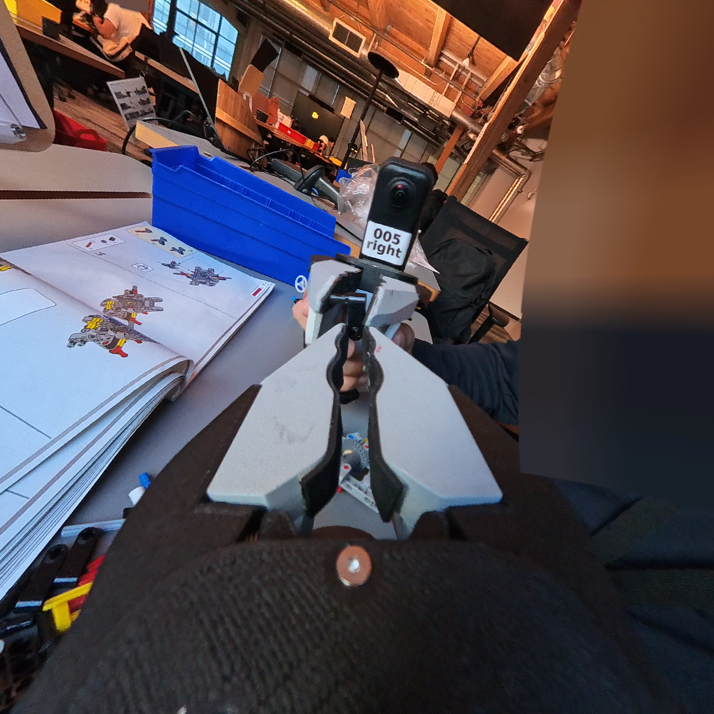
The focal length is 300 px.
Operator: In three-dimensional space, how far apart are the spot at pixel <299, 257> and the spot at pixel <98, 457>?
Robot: 15 inches
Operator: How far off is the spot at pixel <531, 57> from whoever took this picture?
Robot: 115 inches
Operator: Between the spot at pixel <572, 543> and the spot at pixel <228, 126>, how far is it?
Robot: 42 inches
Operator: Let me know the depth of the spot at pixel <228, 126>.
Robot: 32 inches
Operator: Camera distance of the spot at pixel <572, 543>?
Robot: 2 inches
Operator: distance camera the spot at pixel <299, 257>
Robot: 19 inches
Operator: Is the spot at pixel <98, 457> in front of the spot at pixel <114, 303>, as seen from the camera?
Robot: yes
